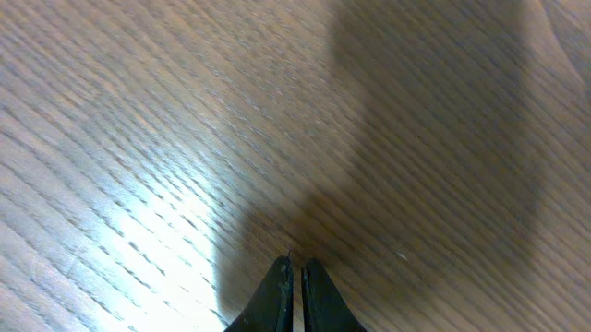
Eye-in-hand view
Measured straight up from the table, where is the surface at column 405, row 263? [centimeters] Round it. 0 cm
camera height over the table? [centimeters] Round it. 10 cm
